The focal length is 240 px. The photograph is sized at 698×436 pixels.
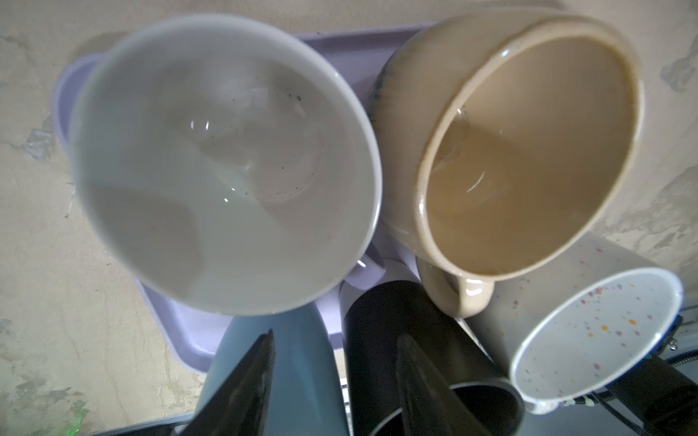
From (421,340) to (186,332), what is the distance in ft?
0.591

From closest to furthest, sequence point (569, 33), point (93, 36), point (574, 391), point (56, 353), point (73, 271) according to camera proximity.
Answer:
point (569, 33) < point (93, 36) < point (574, 391) < point (73, 271) < point (56, 353)

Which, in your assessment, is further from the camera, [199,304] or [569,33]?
[199,304]

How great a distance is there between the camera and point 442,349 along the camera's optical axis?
0.388 feet

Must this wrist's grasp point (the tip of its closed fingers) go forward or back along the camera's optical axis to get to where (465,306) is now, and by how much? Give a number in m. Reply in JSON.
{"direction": "forward", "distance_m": 0.029}

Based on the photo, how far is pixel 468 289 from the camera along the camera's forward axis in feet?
0.389

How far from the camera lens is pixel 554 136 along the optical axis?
0.105m

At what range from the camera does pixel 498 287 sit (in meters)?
0.124

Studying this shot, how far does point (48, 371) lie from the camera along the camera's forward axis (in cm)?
19.6

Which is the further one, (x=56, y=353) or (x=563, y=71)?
(x=56, y=353)

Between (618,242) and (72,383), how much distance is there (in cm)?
51.4

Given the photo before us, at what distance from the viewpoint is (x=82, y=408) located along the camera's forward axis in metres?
0.217

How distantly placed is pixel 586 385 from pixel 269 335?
0.186 meters

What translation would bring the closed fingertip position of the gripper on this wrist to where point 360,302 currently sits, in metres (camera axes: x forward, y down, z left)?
(0.070, 0.007, -0.018)

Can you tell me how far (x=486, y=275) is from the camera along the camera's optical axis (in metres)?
0.100

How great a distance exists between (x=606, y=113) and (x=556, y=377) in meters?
0.146

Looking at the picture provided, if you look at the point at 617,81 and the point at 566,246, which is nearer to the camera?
the point at 617,81

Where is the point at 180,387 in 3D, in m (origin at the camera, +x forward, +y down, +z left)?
(0.225, 0.153, 0.142)

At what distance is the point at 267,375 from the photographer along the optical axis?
0.282 ft

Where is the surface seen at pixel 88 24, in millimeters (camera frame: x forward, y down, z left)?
(120, -86, 121)

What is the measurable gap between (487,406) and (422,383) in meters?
0.106

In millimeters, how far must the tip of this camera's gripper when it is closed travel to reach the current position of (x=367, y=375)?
45

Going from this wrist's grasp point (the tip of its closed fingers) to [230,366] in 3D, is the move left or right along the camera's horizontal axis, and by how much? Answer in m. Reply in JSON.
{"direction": "left", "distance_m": 0.052}

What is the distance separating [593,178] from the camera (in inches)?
3.78

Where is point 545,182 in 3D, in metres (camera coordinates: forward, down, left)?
(0.110, -0.012, -0.095)

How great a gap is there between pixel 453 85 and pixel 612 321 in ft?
0.582

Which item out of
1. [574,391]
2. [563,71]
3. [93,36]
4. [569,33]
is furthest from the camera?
[574,391]
